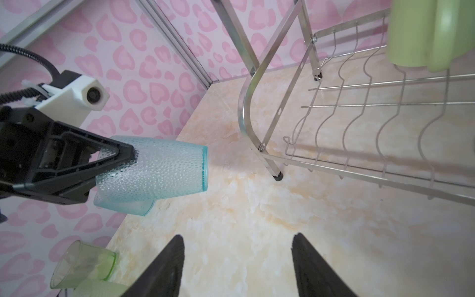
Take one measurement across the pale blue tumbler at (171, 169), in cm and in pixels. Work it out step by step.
Real size ≈ 10.0 cm
Edges: (113, 169), (207, 169)
Size in pixels = 207 − 113 = 94 px
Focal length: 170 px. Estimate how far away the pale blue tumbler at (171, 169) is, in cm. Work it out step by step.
Distance from the camera = focal length × real size / size in pixels = 170 × 10.0 / 94 = 18.1 cm
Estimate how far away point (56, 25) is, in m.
0.408
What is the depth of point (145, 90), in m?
0.570
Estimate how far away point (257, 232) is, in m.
0.260
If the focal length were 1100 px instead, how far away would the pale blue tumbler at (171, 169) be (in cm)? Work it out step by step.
Distance from the camera = focal length × real size / size in pixels = 1100 × 10.0 / 94 = 117.0 cm
